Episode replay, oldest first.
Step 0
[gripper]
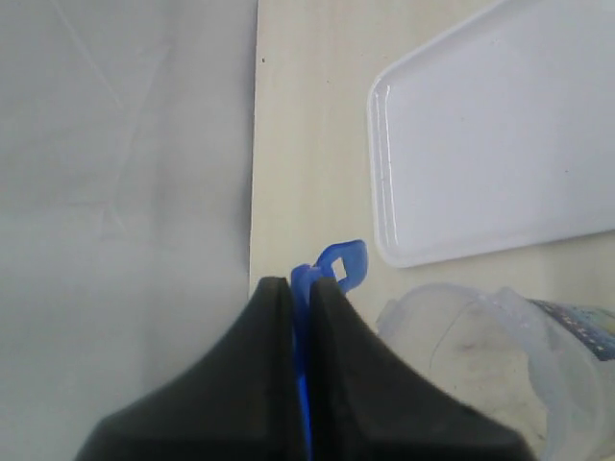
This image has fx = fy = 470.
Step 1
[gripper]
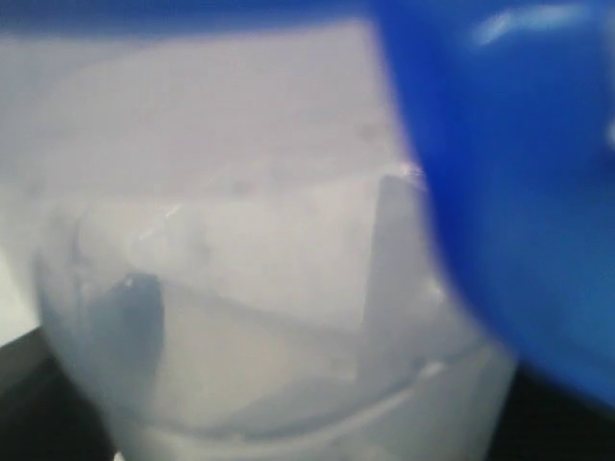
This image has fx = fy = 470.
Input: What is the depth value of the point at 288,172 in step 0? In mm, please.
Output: about 588 mm
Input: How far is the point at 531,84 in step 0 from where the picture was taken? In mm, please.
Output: about 345 mm
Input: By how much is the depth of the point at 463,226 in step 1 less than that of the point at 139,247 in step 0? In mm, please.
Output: 313 mm
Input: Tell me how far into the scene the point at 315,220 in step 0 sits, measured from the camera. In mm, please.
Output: about 529 mm
